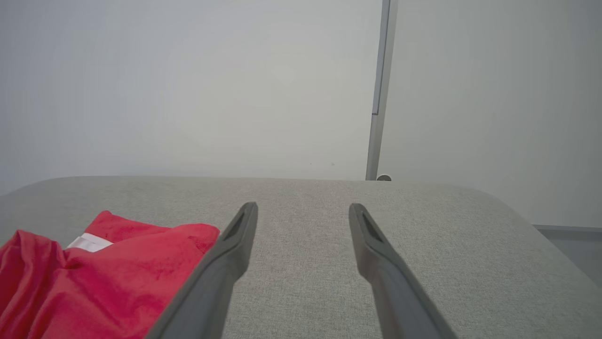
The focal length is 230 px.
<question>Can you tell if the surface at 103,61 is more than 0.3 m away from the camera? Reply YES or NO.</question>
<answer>YES</answer>
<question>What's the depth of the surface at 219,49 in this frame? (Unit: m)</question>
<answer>about 0.564 m</answer>
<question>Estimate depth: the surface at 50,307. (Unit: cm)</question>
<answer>about 17.3 cm</answer>
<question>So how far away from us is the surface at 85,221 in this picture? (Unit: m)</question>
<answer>about 0.351 m</answer>
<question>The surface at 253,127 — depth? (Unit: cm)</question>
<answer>about 65.0 cm</answer>
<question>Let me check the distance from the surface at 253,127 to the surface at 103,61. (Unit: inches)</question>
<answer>about 17.4 in</answer>
